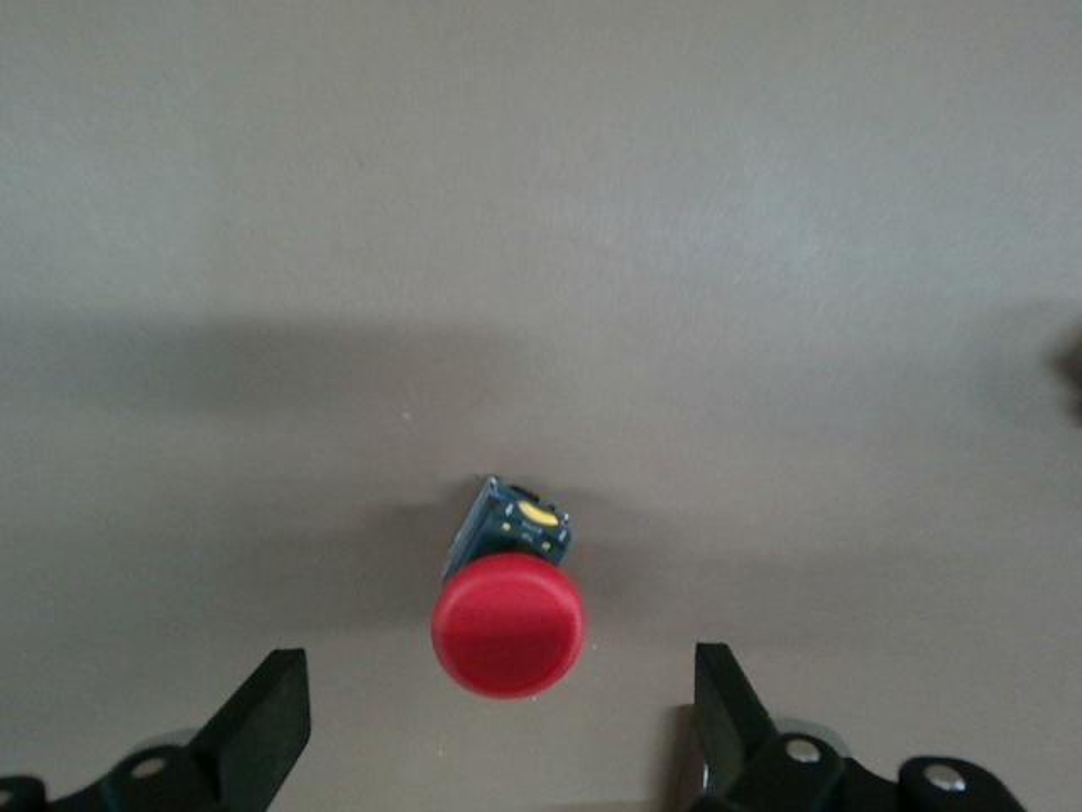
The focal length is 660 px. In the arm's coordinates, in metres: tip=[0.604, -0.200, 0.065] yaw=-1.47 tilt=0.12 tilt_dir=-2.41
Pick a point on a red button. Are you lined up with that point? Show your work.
Red button: pixel (509, 618)
Spot straight below the gripper: (505, 661)
Gap right in the image ≈ 0.002 m
Gap up in the image ≈ 0.014 m
Image right, in the arm's axes = (cos(yaw), sin(yaw)) = (cos(-1.47), sin(-1.47)) = (0.101, -0.995)
Image up, in the arm's axes = (-sin(yaw), cos(yaw)) = (0.995, 0.101)
Move = gap right * image right + gap up * image up = 0.002 * (0.101, -0.995) + 0.014 * (0.995, 0.101) = (0.014, -0.001) m
New position = tip + move = (0.604, -0.200) + (0.014, -0.001) = (0.618, -0.201) m
Length of the move = sqrt(0.014^2 + (-0.001)^2) = 0.014 m
Lined up (within 0.02 m)? 0.014 < 0.02, so yes
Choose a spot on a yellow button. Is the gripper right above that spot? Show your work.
Yellow button: pixel (531, 511)
Spot straight below the gripper: (505, 661)
Gap right in the image ≈ 0.010 m
Gap up in the image ≈ 0.026 m
Image right, in the arm's axes = (cos(yaw), sin(yaw)) = (cos(-1.47), sin(-1.47)) = (0.101, -0.995)
Image up, in the arm's axes = (-sin(yaw), cos(yaw)) = (0.995, 0.101)
Move = gap right * image right + gap up * image up = 0.010 * (0.101, -0.995) + 0.026 * (0.995, 0.101) = (0.027, -0.007) m
New position = tip + move = (0.604, -0.200) + (0.027, -0.007) = (0.631, -0.207) m
Length of the move = sqrt(0.027^2 + (-0.007)^2) = 0.028 m
Lined up (within 0.02 m)? 0.028 >= 0.02, so no
